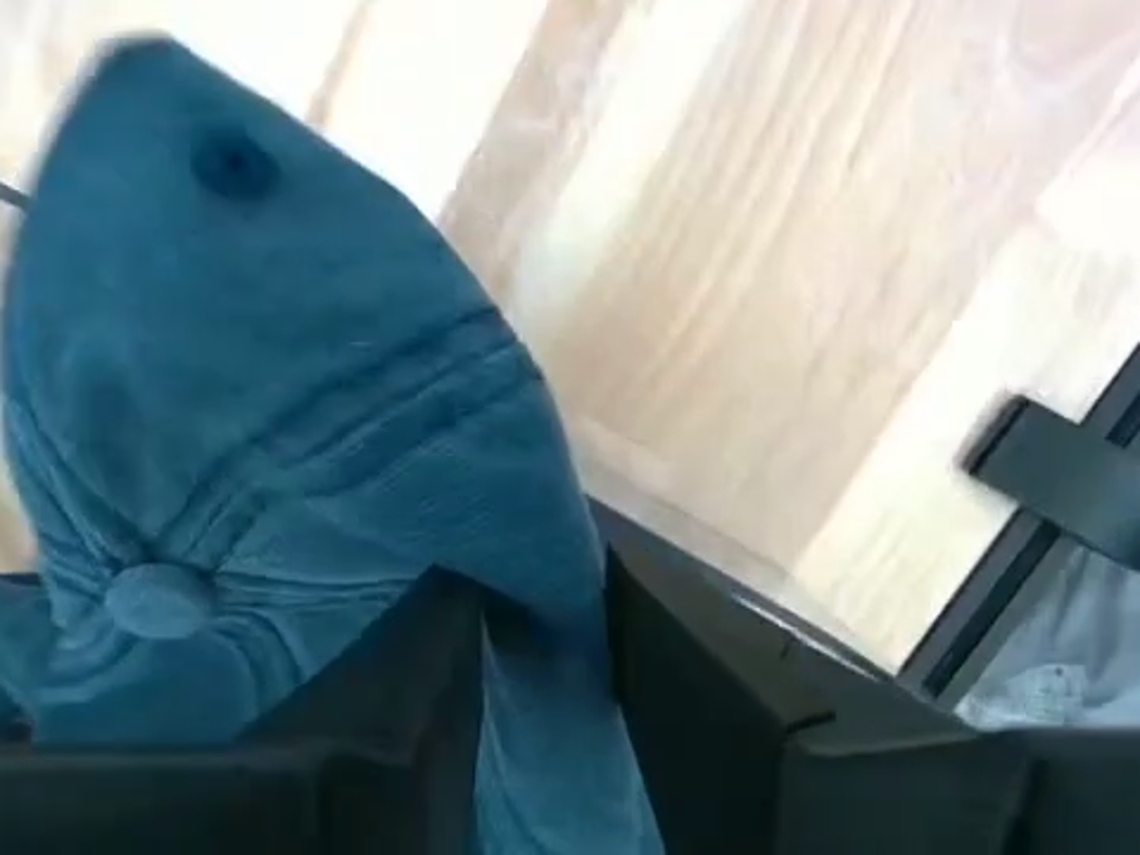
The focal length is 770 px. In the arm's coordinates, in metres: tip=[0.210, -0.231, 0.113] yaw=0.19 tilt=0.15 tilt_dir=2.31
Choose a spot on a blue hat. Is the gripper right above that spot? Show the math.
Blue hat: pixel (290, 452)
Going straight down, the gripper lands at: (533, 569)
Error right in the image: about -0.033 m
Error up in the image: about 0.018 m
Image right, in the arm's axes = (cos(yaw), sin(yaw)) = (cos(0.19), sin(0.19)) = (0.982, 0.189)
Image up, in the arm's axes = (-sin(yaw), cos(yaw)) = (-0.189, 0.982)
Move = error right * image right + error up * image up = -0.033 * (0.982, 0.189) + 0.018 * (-0.189, 0.982) = (-0.036, 0.011) m
New position = tip + move = (0.210, -0.231) + (-0.036, 0.011) = (0.174, -0.220) m
Length of the move = sqrt((-0.036)^2 + 0.011^2) = 0.038 m
Lined up (within 0.02 m)? 0.038 >= 0.02, so no
